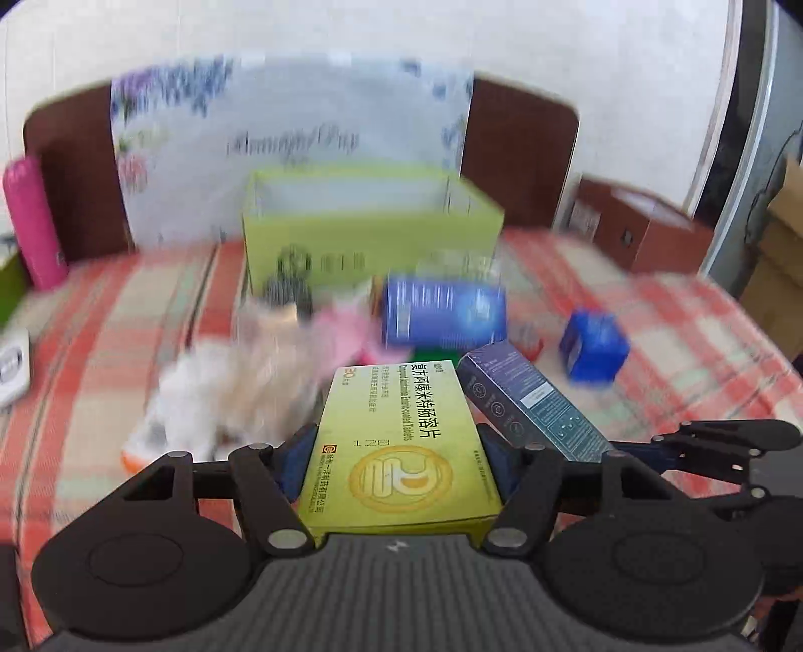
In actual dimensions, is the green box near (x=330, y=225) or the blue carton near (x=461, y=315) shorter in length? blue carton
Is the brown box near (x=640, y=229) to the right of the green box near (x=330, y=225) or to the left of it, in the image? right
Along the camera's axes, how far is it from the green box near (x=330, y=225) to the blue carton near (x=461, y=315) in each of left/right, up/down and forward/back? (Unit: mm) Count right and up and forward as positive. [118, -90, -34]
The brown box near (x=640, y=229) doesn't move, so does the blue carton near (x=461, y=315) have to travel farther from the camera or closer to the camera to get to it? farther
